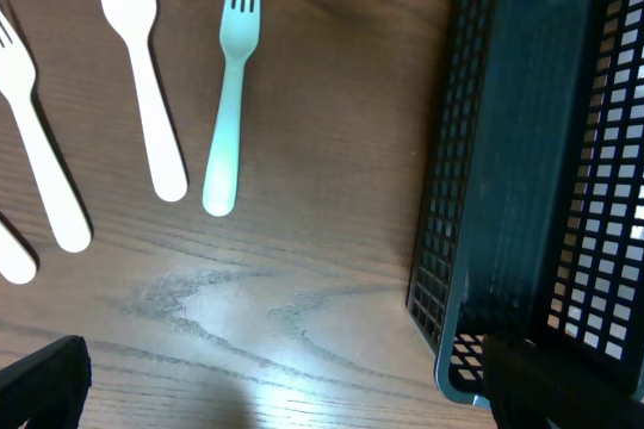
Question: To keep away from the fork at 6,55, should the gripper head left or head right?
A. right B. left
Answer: A.

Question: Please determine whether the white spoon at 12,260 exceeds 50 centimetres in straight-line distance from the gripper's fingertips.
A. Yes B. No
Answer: B.

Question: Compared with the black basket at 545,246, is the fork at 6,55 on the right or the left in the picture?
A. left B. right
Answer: A.

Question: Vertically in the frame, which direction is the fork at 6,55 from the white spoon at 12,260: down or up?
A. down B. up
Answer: B.

